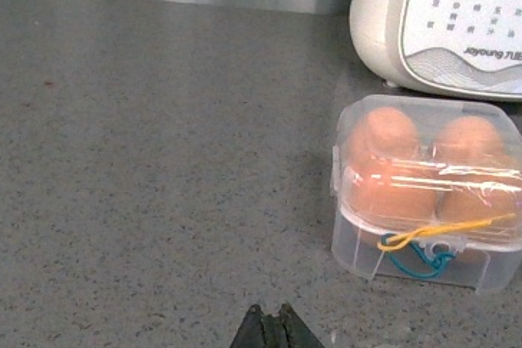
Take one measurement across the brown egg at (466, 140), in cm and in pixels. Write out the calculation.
True size ≈ 3.4 cm
Opposite edges: (435, 139), (502, 142)
Size in pixels = √((502 − 435)² + (142 − 139)²) = 67 px
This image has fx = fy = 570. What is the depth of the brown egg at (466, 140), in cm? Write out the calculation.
Distance = focal length × true size ÷ size in pixels = 570 × 3.4 ÷ 67 = 28.9 cm
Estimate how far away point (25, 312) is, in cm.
27.2
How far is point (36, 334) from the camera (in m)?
0.261
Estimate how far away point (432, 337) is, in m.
0.273
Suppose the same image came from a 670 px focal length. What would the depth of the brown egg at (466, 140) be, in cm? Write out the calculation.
Distance = focal length × true size ÷ size in pixels = 670 × 3.4 ÷ 67 = 34.0 cm
